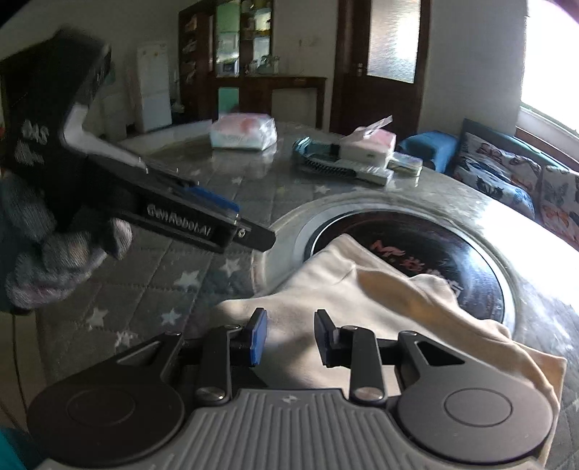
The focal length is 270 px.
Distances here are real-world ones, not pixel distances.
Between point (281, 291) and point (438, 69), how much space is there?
2.20 m

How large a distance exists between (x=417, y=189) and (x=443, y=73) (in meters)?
1.86

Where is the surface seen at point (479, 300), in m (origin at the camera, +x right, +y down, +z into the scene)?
(0.196, 0.053, 0.225)

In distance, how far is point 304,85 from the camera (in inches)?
81.14

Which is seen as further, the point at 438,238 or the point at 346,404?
the point at 438,238

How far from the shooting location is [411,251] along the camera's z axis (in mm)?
286

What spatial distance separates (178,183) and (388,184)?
0.35 meters

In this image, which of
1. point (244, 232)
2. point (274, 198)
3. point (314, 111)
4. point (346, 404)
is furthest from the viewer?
point (314, 111)

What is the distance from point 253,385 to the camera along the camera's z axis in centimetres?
15.2

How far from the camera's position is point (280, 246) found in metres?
0.28

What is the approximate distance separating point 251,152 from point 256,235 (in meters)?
0.37

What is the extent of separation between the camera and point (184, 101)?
3.68 metres

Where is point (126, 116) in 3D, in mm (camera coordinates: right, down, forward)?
(-2552, -2078, 3232)

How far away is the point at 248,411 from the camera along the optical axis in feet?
0.16

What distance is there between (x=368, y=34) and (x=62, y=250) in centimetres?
283.4

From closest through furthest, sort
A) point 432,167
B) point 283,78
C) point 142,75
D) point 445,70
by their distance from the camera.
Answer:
point 432,167
point 445,70
point 283,78
point 142,75

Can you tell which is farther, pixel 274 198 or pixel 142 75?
pixel 142 75

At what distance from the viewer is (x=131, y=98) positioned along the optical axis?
3.10 m

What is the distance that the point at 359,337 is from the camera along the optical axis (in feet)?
0.28

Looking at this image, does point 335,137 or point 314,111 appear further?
point 314,111

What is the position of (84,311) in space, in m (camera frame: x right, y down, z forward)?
(-0.191, 0.057, 0.192)

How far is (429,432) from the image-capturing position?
0.04m

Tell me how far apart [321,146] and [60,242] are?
1.498 ft
